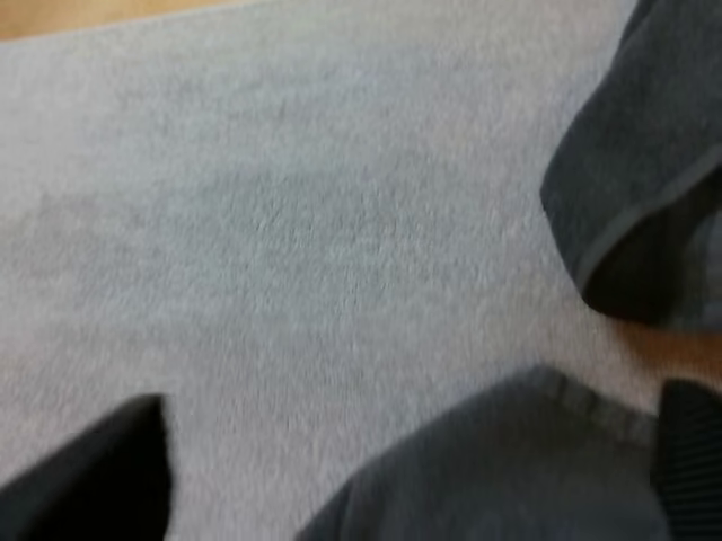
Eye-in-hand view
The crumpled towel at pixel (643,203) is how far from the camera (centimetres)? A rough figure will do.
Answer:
It's about 30 cm away.
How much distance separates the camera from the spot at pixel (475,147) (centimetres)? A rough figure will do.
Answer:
38 cm.
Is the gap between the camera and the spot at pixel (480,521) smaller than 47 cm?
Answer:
yes
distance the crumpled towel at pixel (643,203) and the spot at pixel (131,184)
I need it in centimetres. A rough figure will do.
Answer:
34 cm
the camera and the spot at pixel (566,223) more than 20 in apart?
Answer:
no
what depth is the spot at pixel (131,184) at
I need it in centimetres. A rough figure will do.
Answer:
About 49 cm.
